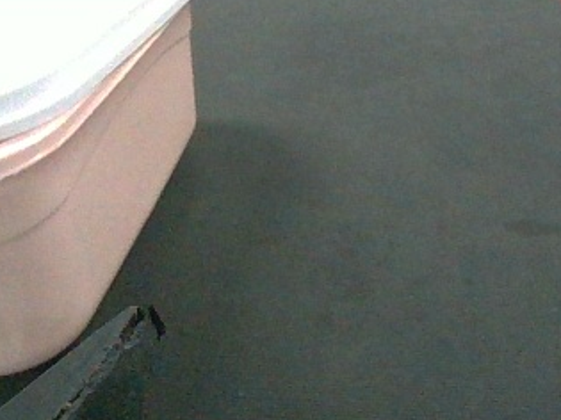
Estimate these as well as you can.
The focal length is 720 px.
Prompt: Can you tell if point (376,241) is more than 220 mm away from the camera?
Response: yes

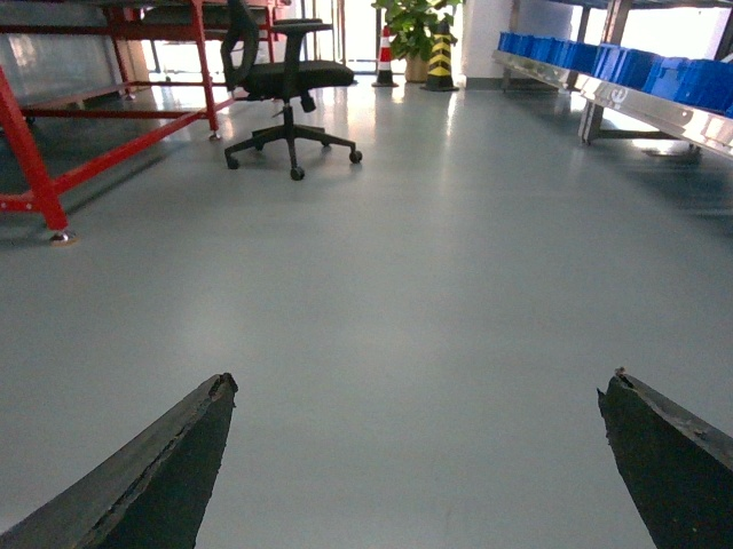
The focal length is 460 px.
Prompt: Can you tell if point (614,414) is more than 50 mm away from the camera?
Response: yes

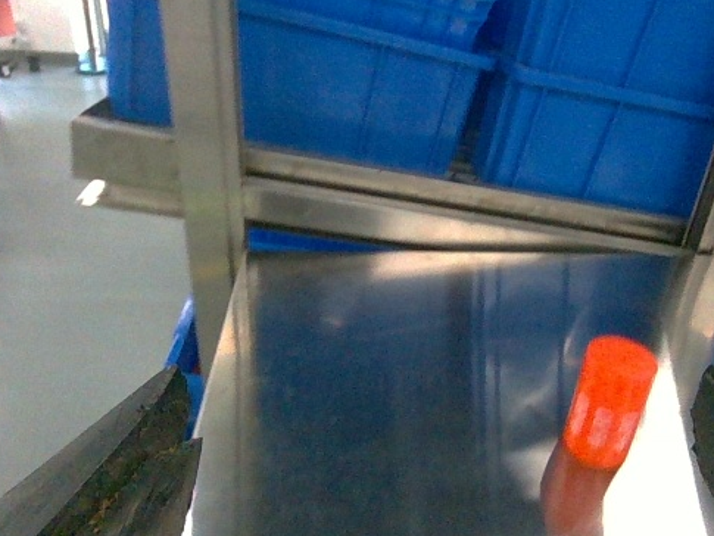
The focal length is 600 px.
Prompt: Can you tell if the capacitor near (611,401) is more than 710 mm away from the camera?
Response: no

